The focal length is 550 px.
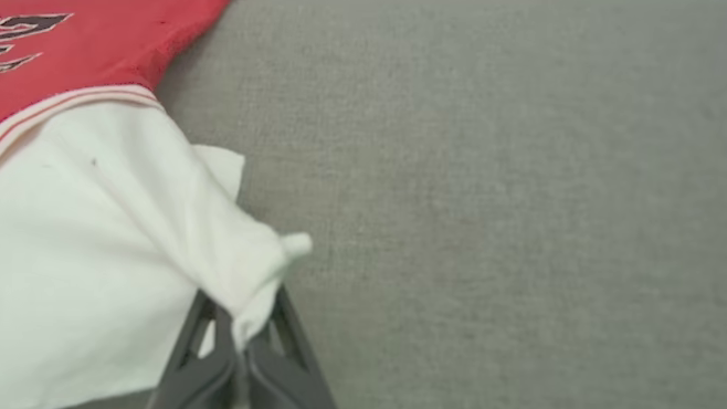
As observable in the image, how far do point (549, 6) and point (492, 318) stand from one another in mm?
233

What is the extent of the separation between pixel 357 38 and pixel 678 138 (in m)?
0.16

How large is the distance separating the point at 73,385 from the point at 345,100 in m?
0.18

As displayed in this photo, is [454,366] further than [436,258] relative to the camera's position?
No

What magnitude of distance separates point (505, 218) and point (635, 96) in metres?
0.11

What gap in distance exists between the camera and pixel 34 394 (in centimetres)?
11.8

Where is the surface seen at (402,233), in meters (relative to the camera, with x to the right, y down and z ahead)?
(0.013, 0.011, 0.208)

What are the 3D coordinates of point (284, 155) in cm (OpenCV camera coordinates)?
(-3.4, -2.1, 23.1)

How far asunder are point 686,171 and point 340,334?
0.536ft

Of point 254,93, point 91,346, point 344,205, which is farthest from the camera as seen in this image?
point 254,93

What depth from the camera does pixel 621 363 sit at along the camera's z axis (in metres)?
0.18

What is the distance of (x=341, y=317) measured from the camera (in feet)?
0.59

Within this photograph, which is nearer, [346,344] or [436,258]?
[346,344]

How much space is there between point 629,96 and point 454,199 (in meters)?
0.12

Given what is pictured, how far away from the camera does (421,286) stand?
19.3cm

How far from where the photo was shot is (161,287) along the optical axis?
0.12 meters

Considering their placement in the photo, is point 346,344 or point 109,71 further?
point 109,71

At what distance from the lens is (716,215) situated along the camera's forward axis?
23.5 cm

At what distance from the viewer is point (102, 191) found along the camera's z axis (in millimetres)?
130

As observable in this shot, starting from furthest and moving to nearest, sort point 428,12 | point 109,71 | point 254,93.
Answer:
point 428,12 → point 254,93 → point 109,71

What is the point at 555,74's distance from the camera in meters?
0.29

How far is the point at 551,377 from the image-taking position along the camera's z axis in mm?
177

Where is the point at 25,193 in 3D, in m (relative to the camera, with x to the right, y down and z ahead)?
(-0.091, -0.004, 0.132)
